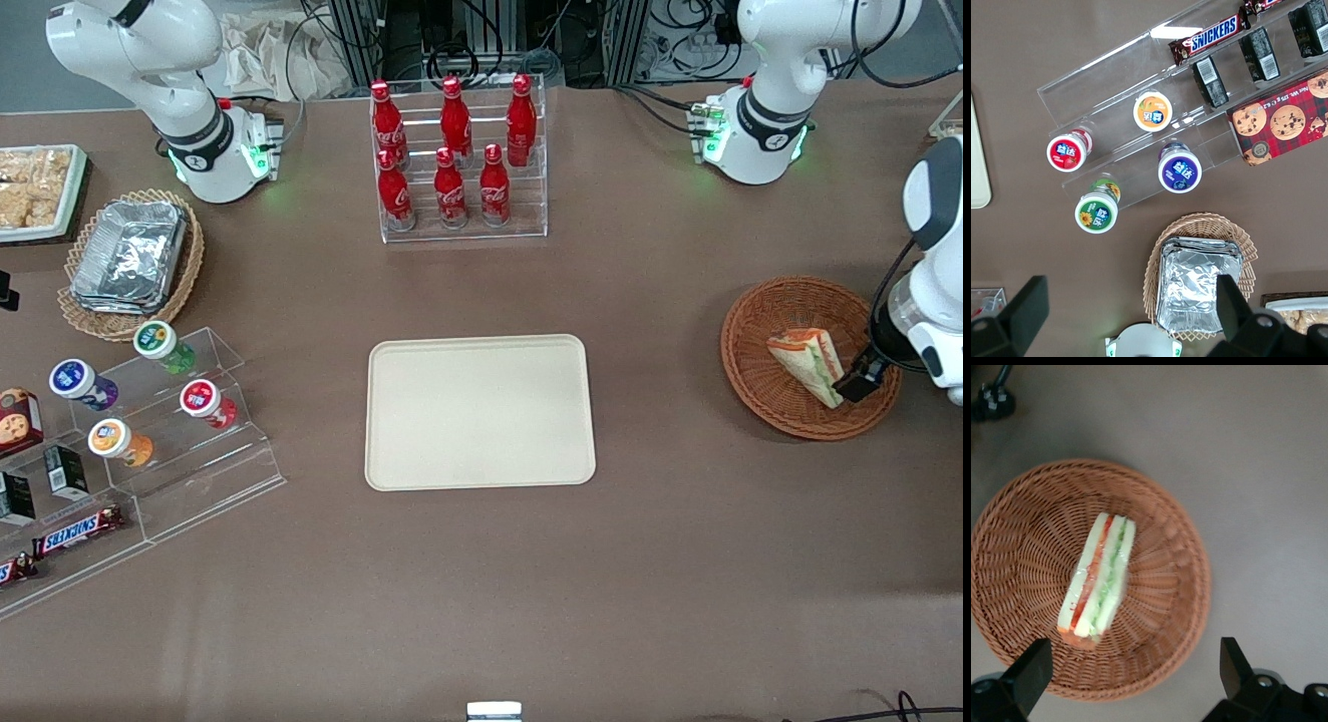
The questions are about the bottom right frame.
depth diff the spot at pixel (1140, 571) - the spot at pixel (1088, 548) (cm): 5.6
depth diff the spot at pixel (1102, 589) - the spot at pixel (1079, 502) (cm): -7.9
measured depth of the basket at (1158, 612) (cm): 38.4
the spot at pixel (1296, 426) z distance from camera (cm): 34.7
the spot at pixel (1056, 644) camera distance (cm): 41.1
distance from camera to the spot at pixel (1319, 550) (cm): 35.8
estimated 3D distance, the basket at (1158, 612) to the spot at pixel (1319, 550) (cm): 22.6
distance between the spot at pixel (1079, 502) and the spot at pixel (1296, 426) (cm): 29.0
